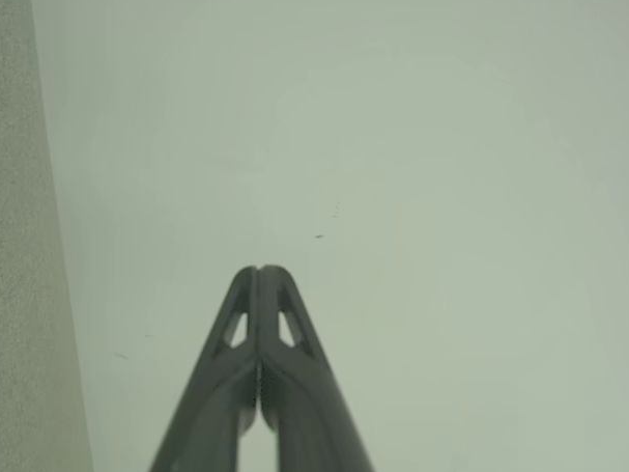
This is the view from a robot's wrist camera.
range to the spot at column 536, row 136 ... 51.9 centimeters
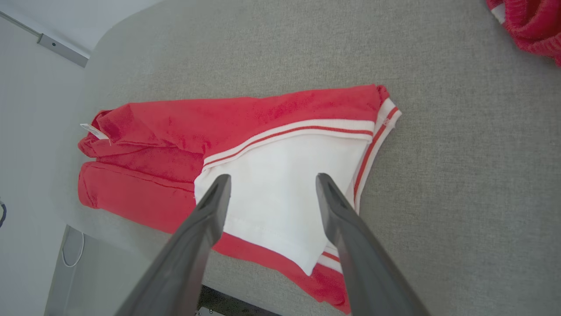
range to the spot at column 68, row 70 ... 81.5 centimeters
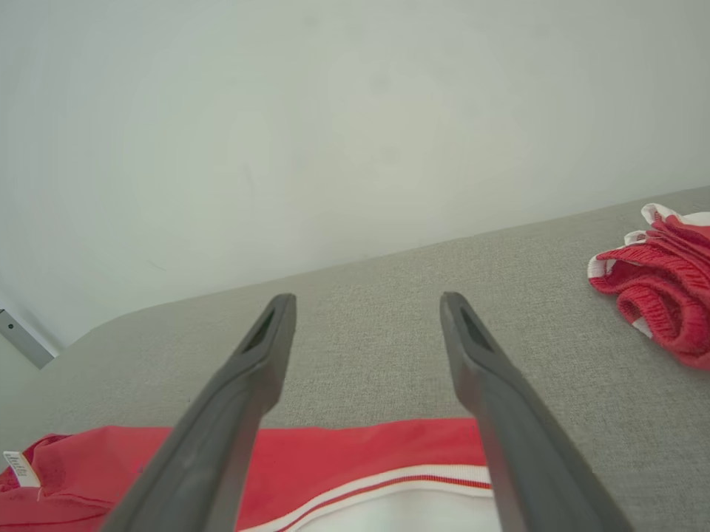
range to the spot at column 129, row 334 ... 52.9 centimeters
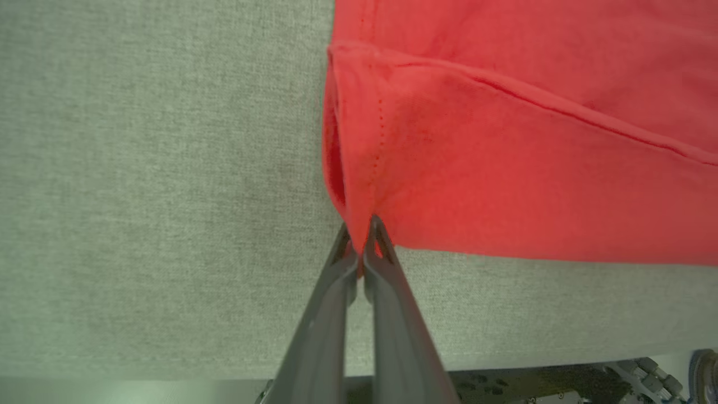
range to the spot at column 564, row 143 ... 12.4 centimeters
